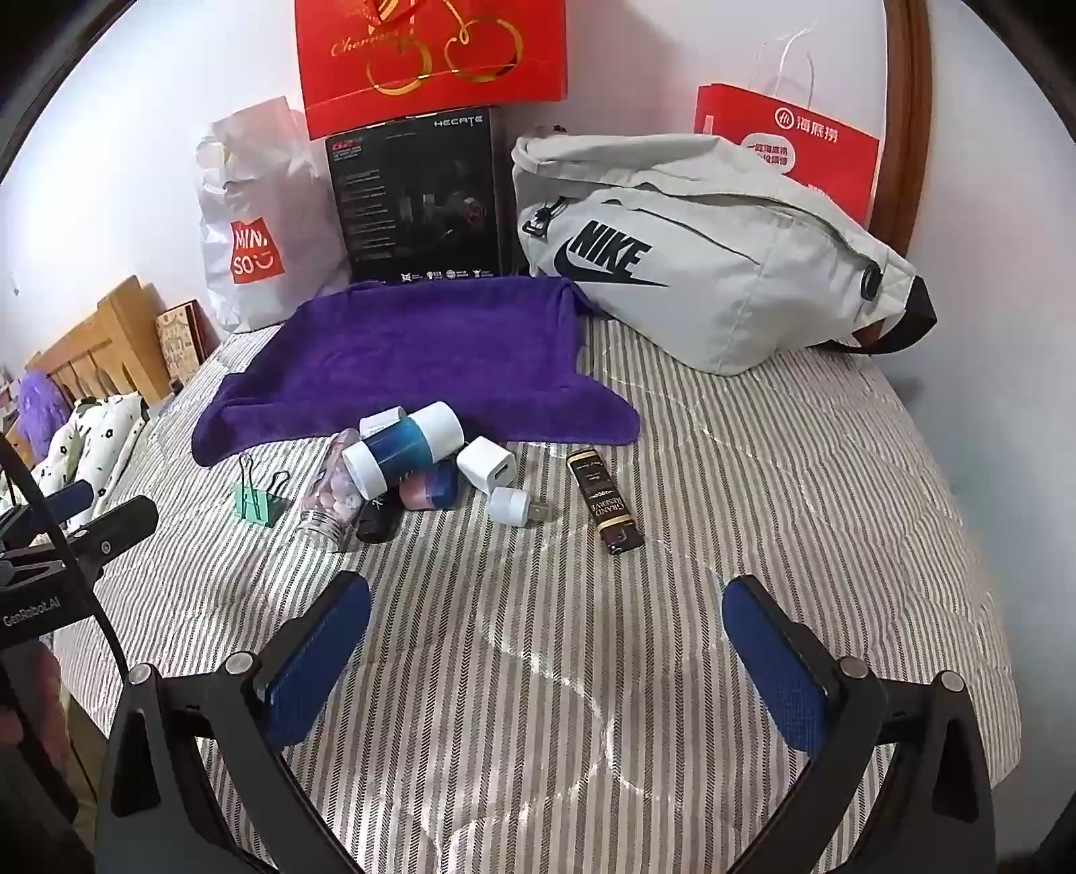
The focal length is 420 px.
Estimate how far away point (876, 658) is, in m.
0.174
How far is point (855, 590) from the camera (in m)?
0.208
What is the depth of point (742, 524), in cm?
25.1
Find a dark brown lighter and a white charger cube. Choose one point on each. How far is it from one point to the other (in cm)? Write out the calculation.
Dark brown lighter: pixel (618, 529), depth ~ 24.3 cm
White charger cube: pixel (487, 465), depth ~ 26.2 cm
Offset in the image plane ~ 8.9 cm
Depth offset = 26.2 - 24.3 = 1.9 cm
Straight-line distance = sqrt(offset in the image plane**2 + depth offset**2) = sqrt(8.9**2 + 1.9**2) = 9.1 cm
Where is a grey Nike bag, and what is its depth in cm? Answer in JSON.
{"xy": [723, 259], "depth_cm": 28.3}
